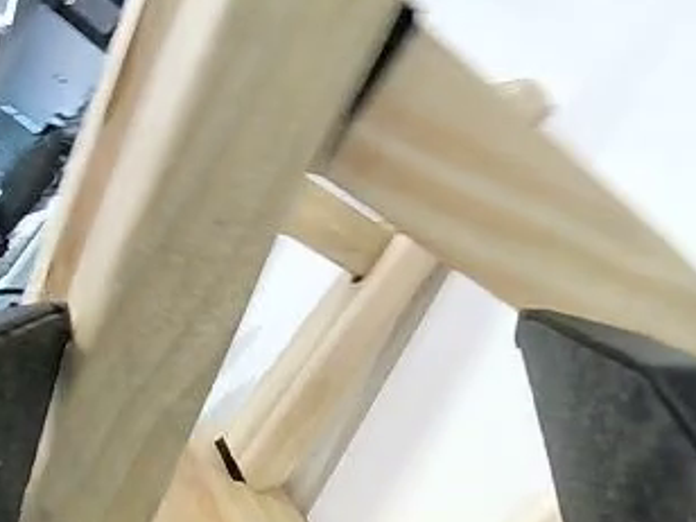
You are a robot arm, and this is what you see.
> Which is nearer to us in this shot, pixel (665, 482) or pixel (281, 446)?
Of pixel (665, 482) and pixel (281, 446), the camera is closer to pixel (665, 482).
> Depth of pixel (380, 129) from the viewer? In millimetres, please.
The depth of pixel (380, 129) is 103 mm.
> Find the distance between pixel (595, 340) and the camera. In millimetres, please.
From the viewpoint of this photo, pixel (595, 340) is 83 mm away.
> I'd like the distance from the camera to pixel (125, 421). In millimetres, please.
The depth of pixel (125, 421) is 97 mm.
